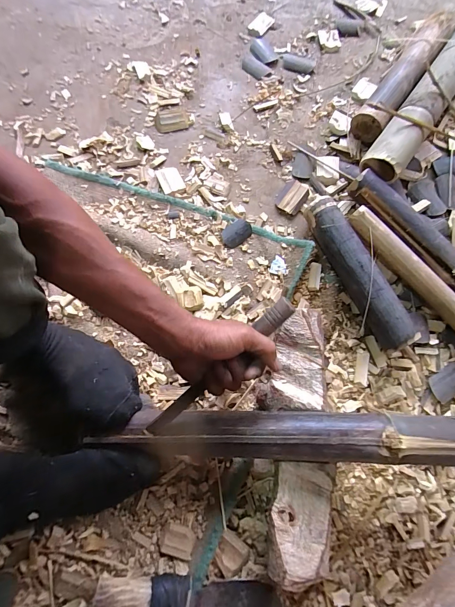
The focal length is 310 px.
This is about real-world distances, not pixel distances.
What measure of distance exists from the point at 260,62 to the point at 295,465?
749 mm

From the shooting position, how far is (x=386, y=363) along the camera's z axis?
1.597 ft

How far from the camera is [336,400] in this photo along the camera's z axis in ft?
1.591

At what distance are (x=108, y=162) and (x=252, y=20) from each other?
46.8 centimetres

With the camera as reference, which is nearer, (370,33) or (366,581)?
(366,581)

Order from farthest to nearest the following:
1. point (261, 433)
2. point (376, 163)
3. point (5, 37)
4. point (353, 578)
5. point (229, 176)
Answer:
1. point (5, 37)
2. point (229, 176)
3. point (376, 163)
4. point (353, 578)
5. point (261, 433)

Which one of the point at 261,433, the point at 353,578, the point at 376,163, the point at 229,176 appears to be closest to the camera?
the point at 261,433

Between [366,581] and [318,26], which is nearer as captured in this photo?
[366,581]

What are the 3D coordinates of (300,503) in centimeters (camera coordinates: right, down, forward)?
(9.1, 24.5, 40.6)

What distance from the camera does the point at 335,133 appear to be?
58.2 cm

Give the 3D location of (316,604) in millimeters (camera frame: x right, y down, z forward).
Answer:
(115, 381, 429)

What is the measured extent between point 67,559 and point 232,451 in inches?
10.25

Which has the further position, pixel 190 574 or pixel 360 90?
pixel 360 90

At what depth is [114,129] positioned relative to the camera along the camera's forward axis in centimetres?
59.8

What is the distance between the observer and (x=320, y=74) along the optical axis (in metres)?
0.632

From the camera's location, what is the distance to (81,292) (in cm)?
32.9

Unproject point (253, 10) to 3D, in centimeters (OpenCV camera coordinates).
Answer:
(6.0, -66.9, 66.7)

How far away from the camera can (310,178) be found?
57.2 centimetres

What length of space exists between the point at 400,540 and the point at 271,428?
0.822 feet

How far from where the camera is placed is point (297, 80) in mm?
626

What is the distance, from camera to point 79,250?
0.995 ft

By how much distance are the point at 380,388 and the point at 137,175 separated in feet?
1.801

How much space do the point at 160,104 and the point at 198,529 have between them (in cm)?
72.4
